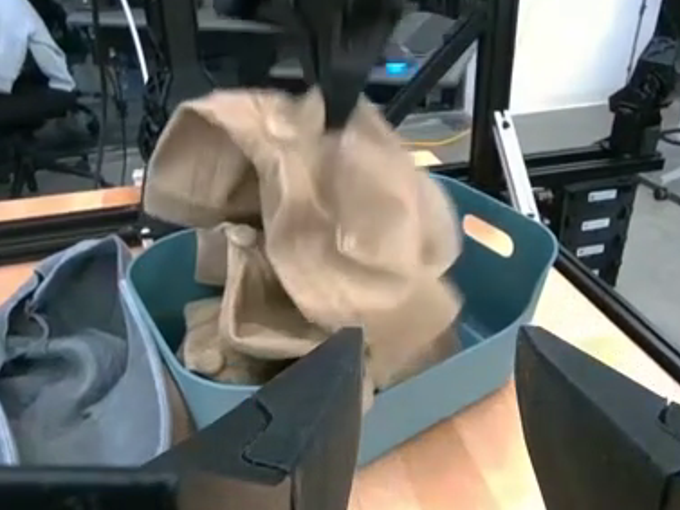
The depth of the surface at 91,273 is 51.1 centimeters.
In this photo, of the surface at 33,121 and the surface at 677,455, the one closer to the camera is the surface at 677,455.
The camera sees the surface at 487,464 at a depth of 39.8 centimeters.
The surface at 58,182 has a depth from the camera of 304.2 centimeters.
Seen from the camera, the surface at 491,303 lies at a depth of 48.9 centimeters.
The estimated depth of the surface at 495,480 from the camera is 38.6 centimeters.
